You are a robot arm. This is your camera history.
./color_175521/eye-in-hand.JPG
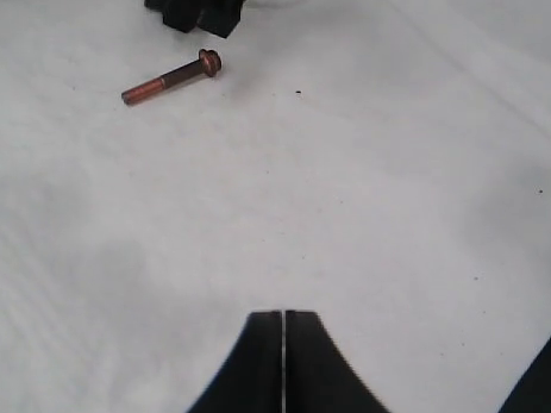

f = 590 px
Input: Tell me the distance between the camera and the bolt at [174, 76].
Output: around 42.1 centimeters
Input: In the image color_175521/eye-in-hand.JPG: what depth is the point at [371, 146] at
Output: around 45.0 centimeters
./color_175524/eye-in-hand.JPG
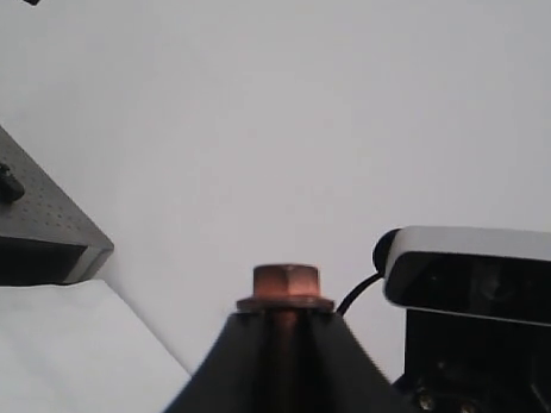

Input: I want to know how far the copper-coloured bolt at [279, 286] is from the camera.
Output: around 11.0 centimeters
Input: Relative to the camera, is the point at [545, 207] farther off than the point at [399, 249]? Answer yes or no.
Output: yes
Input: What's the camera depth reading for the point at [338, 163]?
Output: around 83.5 centimeters
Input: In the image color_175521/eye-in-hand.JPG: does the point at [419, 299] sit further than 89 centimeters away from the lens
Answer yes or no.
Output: no
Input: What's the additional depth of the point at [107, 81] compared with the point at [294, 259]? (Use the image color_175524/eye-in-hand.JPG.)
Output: around 14.2 centimeters
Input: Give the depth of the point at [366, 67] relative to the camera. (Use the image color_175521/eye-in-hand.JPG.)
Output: around 48.3 centimeters
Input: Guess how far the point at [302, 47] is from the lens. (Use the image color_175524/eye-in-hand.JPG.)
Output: around 86.5 centimeters
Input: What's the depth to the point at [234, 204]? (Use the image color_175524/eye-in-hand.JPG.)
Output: around 89.2 centimeters
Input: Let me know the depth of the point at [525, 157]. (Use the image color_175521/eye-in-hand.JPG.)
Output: around 48.2 centimeters
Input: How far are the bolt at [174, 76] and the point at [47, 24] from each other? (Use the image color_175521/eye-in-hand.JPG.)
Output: around 9.9 centimeters
